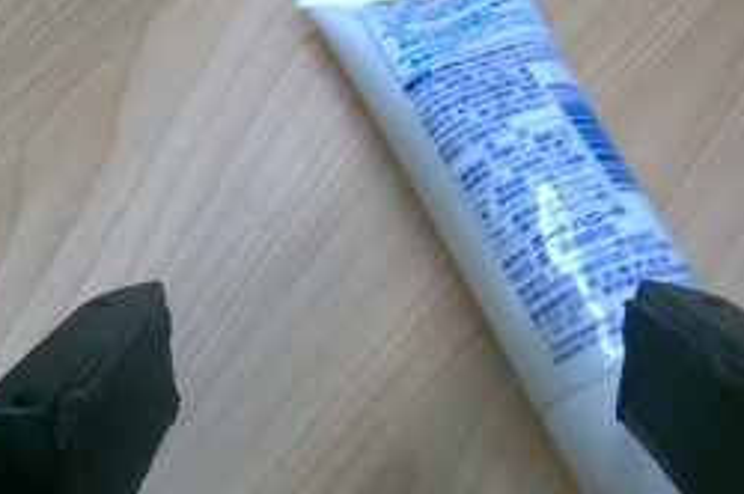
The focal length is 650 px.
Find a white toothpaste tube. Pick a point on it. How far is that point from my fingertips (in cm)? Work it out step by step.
Where the fingertips would meet: pixel (409, 342), depth: about 11.2 cm
White toothpaste tube: pixel (441, 40), depth: about 15.2 cm
Ahead = object depth - fingertip depth = 15.2 - 11.2 = 4.0 cm
Right of the fingertips: about 1.1 cm
Down from the fingertips: about -7.1 cm
Total distance = sqrt(ahead^2 + right^2 + down^2) = sqrt(4.0^2 + 1.1^2 + (-7.1)^2) = 8.2 cm
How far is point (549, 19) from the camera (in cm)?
18.1
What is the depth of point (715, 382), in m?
0.079
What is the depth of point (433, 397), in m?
0.153
